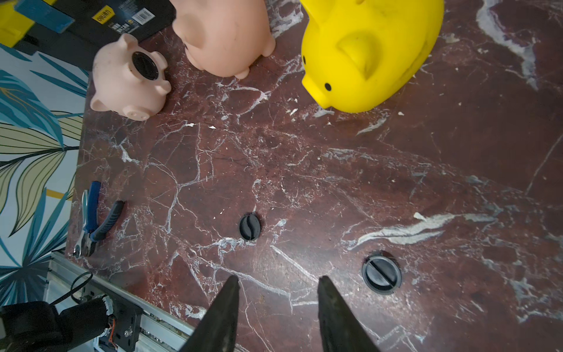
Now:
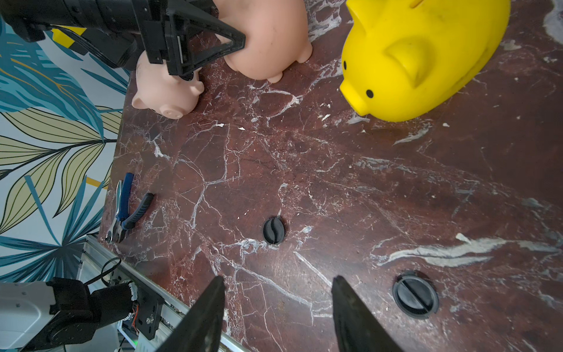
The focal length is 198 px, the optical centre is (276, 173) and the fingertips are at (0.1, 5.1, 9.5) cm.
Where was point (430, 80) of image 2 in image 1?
[379, 72]
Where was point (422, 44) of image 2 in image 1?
[367, 38]
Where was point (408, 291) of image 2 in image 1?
[376, 270]
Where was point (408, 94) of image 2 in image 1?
[361, 86]
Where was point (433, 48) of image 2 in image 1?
[379, 42]
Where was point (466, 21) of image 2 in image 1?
[406, 16]
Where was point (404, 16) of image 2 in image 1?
[351, 11]
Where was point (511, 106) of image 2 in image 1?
[453, 94]
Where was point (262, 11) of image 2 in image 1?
[222, 7]
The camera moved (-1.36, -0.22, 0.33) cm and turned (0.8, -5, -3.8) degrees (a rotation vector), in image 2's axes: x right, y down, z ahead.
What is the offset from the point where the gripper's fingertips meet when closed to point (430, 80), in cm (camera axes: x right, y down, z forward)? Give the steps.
Match in image 1: (379, 72)
Lens distortion: small
With the camera's turn undone = (379, 72) rotated by (-0.8, 5, 3.8) degrees = (408, 78)
Parallax in x = 408 − 430 = -22 px
Pixels from centre = 408 − 276 = 132 px
Depth = (focal length × move right − pixels from centre × move ahead) ÷ parallax = (198 × (-1.36) − 132 × 0.33) ÷ (-22) = (-269.28 − 43.56) ÷ (-22) = -312.84 ÷ (-22) = 14.2 cm
Right of the camera ≈ 11.1 cm
Down from the camera ≈ -6.2 cm
Offset = (right, down, depth) − fingertips = (11.1, -6.2, 14.2) − (0.1, 5.1, 9.5) = (11.0, -11.3, 4.7) cm
Between the fingers? no
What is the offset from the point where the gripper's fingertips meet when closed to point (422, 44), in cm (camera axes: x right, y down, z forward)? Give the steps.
Match in image 1: (367, 38)
Lens distortion: small
With the camera's turn undone = (367, 38) rotated by (-0.8, 5, 3.8) degrees = (397, 43)
Parallax in x = 397 − 422 = -25 px
Pixels from centre = 397 − 276 = 121 px
Depth = (focal length × move right − pixels from centre × move ahead) ÷ parallax = (198 × (-1.36) − 121 × 0.33) ÷ (-25) = (-269.28 − 39.93) ÷ (-25) = -309.21 ÷ (-25) = 12.4 cm
Right of the camera ≈ 9.2 cm
Down from the camera ≈ -7.5 cm
Offset = (right, down, depth) − fingertips = (9.2, -7.5, 12.4) − (0.1, 5.1, 9.5) = (9.1, -12.6, 2.9) cm
Between the fingers? no
